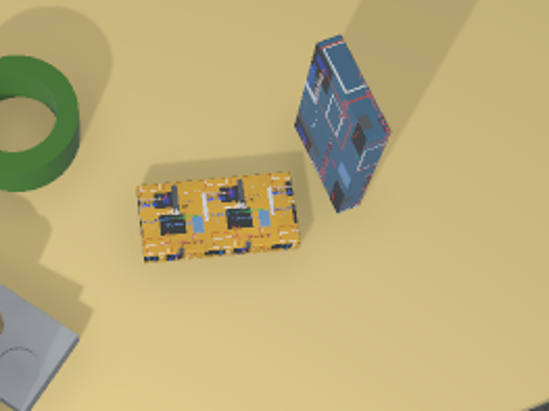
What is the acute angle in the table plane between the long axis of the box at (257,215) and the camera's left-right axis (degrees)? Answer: 8°
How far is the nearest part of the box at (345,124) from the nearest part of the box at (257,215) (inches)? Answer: 1 inch
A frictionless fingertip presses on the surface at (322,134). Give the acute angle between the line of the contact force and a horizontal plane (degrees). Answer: 0°
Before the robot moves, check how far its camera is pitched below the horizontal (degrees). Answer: 69°
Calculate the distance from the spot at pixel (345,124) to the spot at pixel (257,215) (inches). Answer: 5 inches
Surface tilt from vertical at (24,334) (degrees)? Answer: 90°
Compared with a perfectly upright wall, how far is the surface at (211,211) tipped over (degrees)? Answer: 90°
